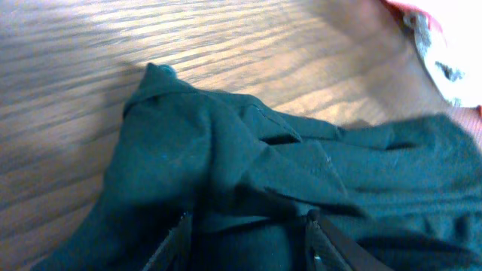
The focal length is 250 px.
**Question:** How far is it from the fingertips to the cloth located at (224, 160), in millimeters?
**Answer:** That's about 33 millimeters.

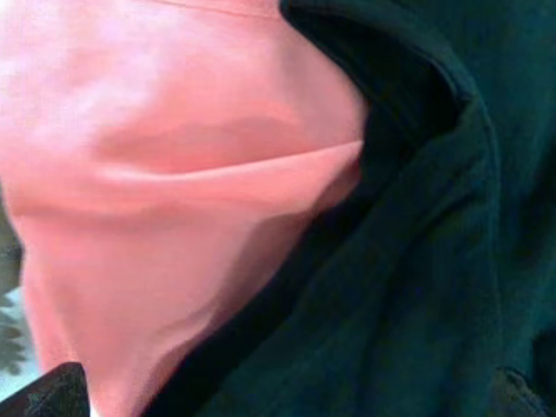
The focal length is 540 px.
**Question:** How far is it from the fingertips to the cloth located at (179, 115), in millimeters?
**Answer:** That's about 61 millimeters.

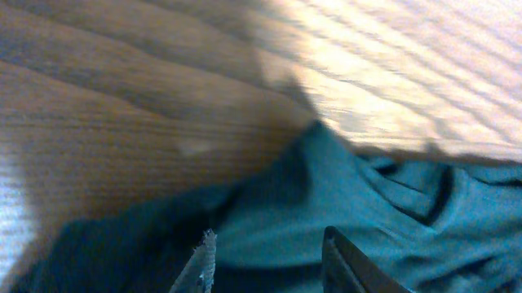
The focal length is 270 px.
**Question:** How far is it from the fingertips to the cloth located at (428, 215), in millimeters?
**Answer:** That's about 143 millimeters.

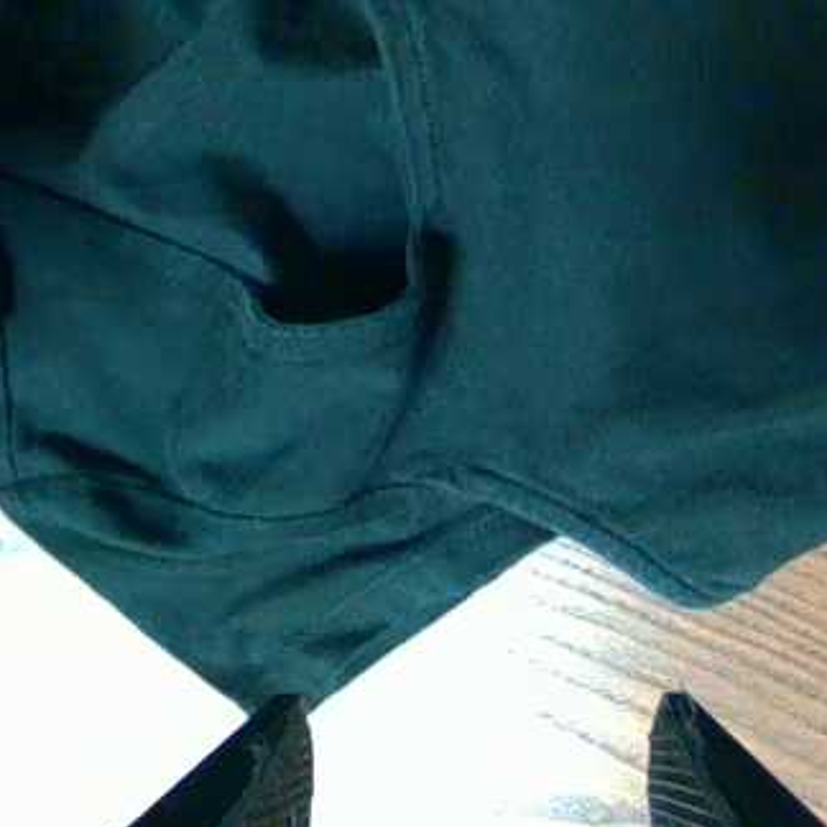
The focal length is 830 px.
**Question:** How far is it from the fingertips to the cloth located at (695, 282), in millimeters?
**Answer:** That's about 116 millimeters.

